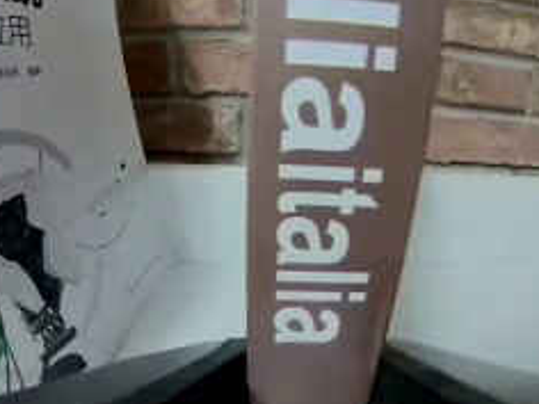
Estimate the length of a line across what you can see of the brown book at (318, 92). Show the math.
Physical size: about 2.9 cm
Endpoints: (253, 89), (429, 99)
Size in pixels = sqrt((429 - 253)^2 + (99 - 89)^2) = 176 px
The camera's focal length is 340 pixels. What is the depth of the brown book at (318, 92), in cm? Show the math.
Depth = focal length * physical size / size in pixels = 340 * 2.9 / 176 = 5.6 cm
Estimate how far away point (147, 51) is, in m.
0.300
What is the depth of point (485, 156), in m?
0.344
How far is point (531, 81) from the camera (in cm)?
32.3
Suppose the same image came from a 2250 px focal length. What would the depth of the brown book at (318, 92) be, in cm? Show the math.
Depth = focal length * physical size / size in pixels = 2250 * 2.9 / 176 = 37.1 cm
